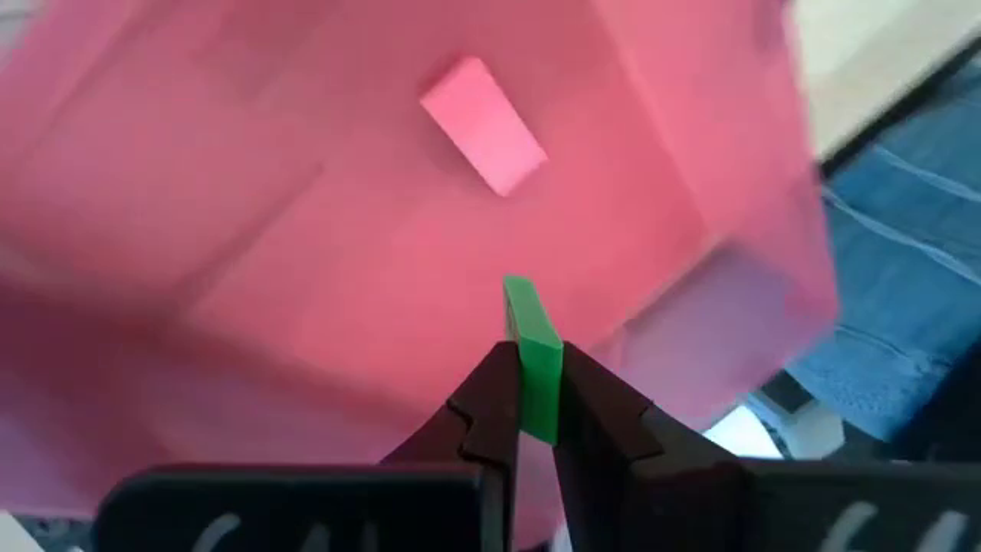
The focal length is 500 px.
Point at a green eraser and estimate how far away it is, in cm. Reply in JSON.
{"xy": [532, 335], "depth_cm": 9.4}
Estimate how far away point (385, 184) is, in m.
0.164
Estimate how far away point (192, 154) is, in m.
0.134
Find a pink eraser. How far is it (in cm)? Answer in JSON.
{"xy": [468, 106], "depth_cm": 15.0}
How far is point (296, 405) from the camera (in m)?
0.192
